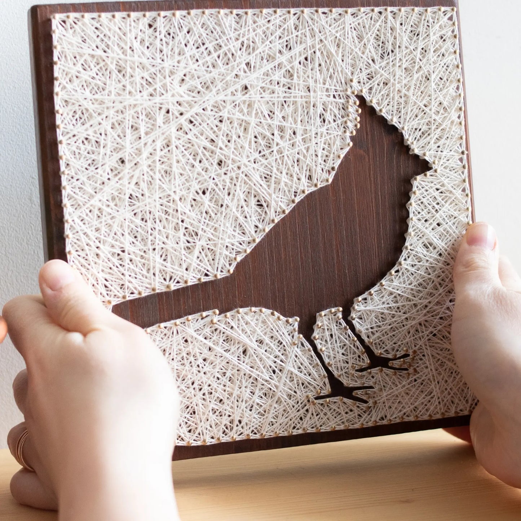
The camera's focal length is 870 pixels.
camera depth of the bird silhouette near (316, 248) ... 43.6 cm
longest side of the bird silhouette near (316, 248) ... 16.5 cm
